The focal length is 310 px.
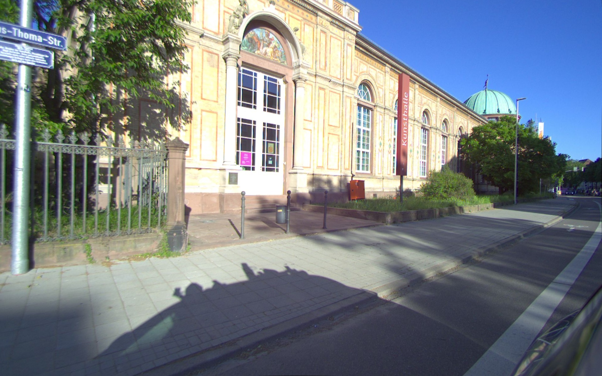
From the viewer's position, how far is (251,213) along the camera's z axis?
11426 mm

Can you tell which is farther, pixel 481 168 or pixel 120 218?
pixel 481 168

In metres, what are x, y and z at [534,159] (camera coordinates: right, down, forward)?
(23.24, -2.40, 30.45)

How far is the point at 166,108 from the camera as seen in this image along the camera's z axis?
1063 centimetres

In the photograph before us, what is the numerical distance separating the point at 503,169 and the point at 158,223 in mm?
33168

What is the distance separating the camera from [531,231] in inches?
415

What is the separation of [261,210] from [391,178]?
43.2 feet

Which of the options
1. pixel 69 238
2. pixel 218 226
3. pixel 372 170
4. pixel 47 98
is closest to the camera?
pixel 69 238

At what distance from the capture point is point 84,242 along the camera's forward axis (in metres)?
5.02

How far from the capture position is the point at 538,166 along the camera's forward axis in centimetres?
2916

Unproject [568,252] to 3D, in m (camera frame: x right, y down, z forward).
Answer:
(6.31, 1.52, 7.23)

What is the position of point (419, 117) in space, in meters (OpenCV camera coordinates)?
(10.06, -5.30, 25.55)

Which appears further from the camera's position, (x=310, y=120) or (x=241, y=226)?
(x=310, y=120)

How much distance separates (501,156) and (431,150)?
7.49m

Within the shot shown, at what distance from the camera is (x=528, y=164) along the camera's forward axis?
28.1m

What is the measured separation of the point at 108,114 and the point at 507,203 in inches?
1021

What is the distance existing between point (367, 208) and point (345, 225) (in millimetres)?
2670

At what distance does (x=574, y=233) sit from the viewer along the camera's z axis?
10421 millimetres

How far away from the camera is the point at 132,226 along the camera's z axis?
567cm

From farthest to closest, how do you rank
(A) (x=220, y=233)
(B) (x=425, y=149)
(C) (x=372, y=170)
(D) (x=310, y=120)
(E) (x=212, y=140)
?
(B) (x=425, y=149) → (C) (x=372, y=170) → (D) (x=310, y=120) → (E) (x=212, y=140) → (A) (x=220, y=233)

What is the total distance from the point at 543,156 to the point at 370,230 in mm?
29617

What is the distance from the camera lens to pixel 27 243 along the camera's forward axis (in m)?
4.46

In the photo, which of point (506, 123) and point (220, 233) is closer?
point (220, 233)
